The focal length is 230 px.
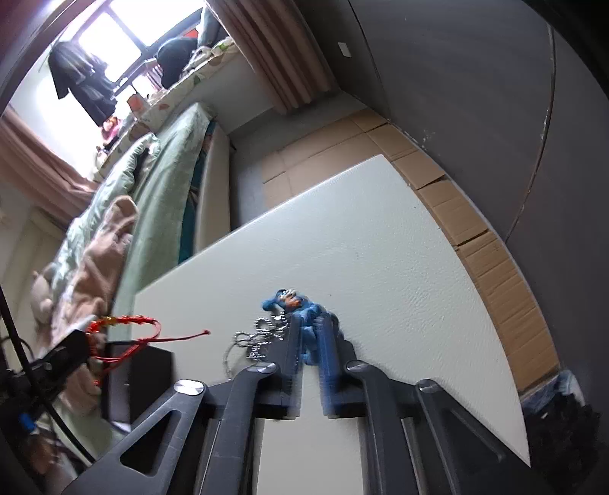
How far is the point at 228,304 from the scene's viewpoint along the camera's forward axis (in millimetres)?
230

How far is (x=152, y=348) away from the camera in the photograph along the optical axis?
0.689 feet

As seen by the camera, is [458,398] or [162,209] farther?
[162,209]

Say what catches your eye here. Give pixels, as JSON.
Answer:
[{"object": "blue bracelet", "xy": [301, 305]}, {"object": "silver chain", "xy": [259, 339]}]

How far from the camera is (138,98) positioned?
3.310ft

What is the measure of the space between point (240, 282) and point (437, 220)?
624mm

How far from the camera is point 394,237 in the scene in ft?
0.599

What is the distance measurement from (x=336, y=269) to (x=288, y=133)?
4.273ft

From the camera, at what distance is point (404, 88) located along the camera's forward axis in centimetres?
59.6

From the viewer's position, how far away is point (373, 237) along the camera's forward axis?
19.1 cm

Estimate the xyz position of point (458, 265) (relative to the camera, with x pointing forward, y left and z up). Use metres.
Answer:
(0.147, -0.111, -0.002)

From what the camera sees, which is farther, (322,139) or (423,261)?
(322,139)

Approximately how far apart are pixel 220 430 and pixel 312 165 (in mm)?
1063

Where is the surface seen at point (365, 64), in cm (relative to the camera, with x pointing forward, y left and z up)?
(72.5, -24.7, 85.3)

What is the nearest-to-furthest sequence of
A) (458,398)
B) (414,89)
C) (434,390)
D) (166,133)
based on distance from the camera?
(434,390), (458,398), (414,89), (166,133)

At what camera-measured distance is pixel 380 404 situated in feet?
0.197

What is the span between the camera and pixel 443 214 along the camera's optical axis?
0.624 metres

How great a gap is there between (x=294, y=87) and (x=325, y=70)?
0.243m
